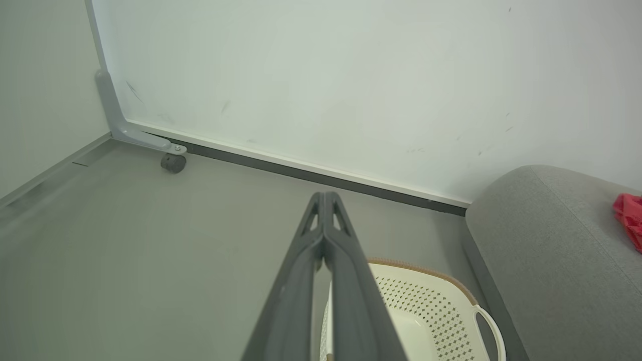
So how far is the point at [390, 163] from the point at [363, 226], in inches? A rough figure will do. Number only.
8

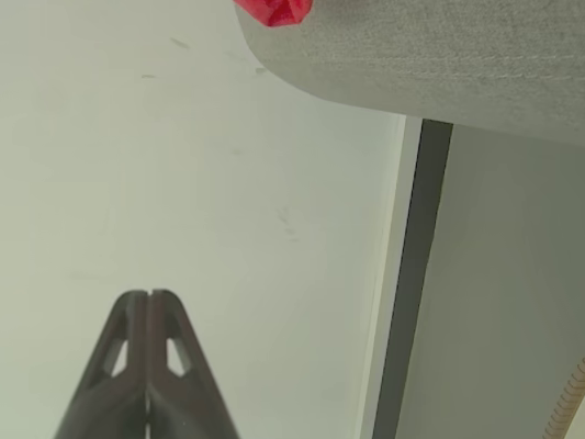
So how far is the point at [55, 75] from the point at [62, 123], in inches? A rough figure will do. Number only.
2

